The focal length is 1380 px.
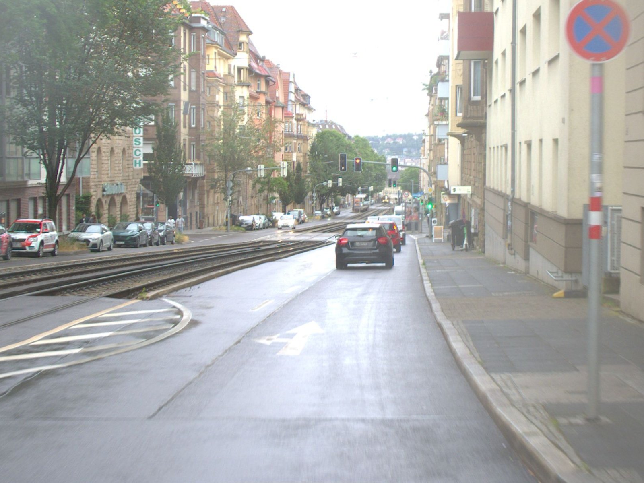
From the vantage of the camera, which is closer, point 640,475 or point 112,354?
point 640,475

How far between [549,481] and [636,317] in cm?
1017

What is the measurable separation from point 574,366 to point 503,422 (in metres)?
2.77

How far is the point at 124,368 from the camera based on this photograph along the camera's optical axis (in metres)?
13.0

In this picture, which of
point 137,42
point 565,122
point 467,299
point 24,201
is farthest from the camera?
point 24,201

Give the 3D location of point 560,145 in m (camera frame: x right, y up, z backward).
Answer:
(4.65, 1.85, -26.95)

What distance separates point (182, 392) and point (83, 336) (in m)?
5.45

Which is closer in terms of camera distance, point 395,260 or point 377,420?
point 377,420

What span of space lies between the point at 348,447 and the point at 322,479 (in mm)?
926

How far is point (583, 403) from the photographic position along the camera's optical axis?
953cm

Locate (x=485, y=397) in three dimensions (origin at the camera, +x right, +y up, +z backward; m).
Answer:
(1.28, -1.21, -10.80)

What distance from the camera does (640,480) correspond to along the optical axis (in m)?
6.98

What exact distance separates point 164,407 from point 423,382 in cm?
258

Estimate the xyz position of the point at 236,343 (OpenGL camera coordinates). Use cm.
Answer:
(-97, -115, -1557)

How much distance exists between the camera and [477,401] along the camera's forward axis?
34.7ft

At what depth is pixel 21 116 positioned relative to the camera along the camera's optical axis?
59.6 m

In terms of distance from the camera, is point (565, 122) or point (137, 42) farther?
point (137, 42)

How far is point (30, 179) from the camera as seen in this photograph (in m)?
69.9

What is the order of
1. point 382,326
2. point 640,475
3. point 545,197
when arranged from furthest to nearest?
point 545,197 → point 382,326 → point 640,475

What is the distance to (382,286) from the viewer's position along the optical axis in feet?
91.9

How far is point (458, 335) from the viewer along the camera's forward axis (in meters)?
16.3

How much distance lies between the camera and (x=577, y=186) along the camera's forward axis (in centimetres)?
2403

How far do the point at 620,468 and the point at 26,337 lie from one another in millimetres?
9955
